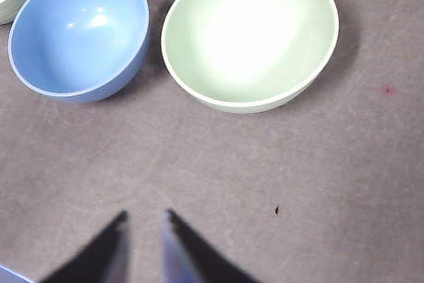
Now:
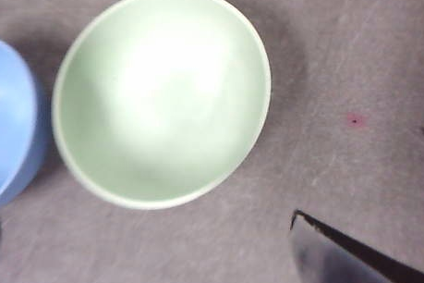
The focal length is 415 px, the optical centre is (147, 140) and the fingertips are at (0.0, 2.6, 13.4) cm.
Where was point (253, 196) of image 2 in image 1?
[298, 131]
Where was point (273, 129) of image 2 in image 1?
[324, 86]
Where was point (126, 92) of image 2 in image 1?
[211, 38]
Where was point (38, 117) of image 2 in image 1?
[146, 37]
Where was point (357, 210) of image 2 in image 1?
[378, 152]
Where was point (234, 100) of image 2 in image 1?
[299, 56]
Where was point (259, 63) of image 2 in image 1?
[328, 27]
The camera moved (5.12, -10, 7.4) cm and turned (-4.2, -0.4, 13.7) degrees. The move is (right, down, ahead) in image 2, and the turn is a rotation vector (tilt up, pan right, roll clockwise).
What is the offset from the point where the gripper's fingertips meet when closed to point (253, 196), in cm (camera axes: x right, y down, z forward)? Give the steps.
In image 1: (298, 131)
Lens distortion: small
Without the rotation = (298, 131) rotated by (4.2, 0.4, -13.7) degrees = (292, 64)
Parallax in y = 64 - 196 = -132 px
Pixels from centre = 64 - 140 = -76 px
Depth = (focal length * move down - pixels from centre * move ahead) / parallax = (415 * (-10) - (-76) * 7.4) / (-132) = (-4150 - (-562.4)) / (-132) = -3587.6 / (-132) = 27.2 cm
Right of the camera = (x - centre x) * depth / focal length = (253 - 147) * 27.2 / 415 = 6.9 cm
Down from the camera = (y - centre y) * depth / focal length = (196 - 140) * 27.2 / 415 = 3.7 cm
From the fingertips = (right, down, depth) - fingertips = (6.9, 3.7, 27.2) - (0.0, 2.6, 13.4) = (6.9, 1.1, 13.8) cm
Between the fingers? no
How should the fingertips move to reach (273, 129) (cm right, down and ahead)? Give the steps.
In image 1: (324, 86)
Lens distortion: small
Without the rotation = (324, 86) rotated by (4.2, 0.4, -13.7) degrees = (308, 13)
Parallax in y = 13 - 129 = -116 px
Pixels from centre = 13 - 140 = -127 px
Depth = (focal length * move down - pixels from centre * move ahead) / parallax = (415 * (-10) - (-127) * 7.4) / (-116) = (-4150 - (-939.8)) / (-116) = -3210.2 / (-116) = 27.7 cm
Right of the camera = (x - centre x) * depth / focal length = (273 - 147) * 27.7 / 415 = 8.4 cm
Down from the camera = (y - centre y) * depth / focal length = (129 - 140) * 27.7 / 415 = -0.7 cm
From the fingertips = (right, down, depth) - fingertips = (8.4, -0.7, 27.7) - (0.0, 2.6, 13.4) = (8.4, -3.3, 14.3) cm
Between the fingers? no
